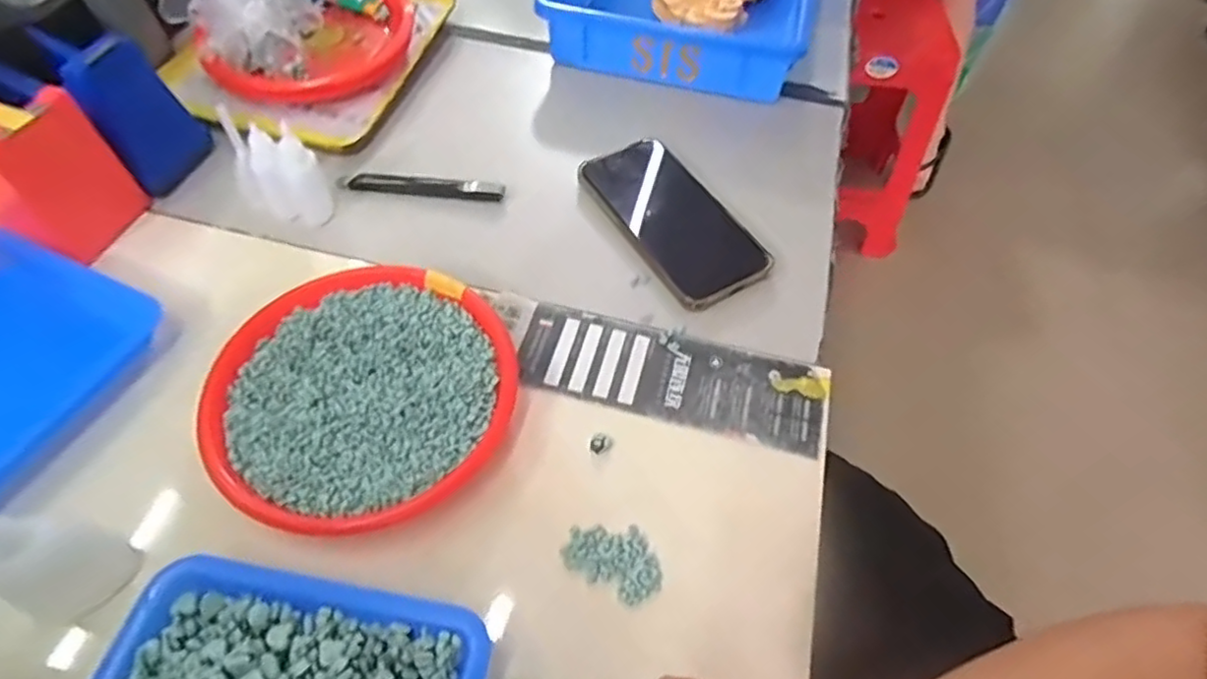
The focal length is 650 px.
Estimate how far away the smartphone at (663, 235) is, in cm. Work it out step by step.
Edges: (606, 155), (738, 291)
True span across the line of sight ≈ 14.8 cm
Apparent span = √((738 − 606)² + (291 − 155)²) = 190 px
Depth = focal length × true span ÷ apparent span = 650 × 14.8 ÷ 190 = 50.6 cm
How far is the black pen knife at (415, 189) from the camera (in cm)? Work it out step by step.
Edges: (346, 180), (505, 193)
True span across the line of sight ≈ 12.7 cm
Apparent span = √((505 − 346)² + (193 − 180)²) = 160 px
Depth = focal length × true span ÷ apparent span = 650 × 12.7 ÷ 160 = 51.6 cm
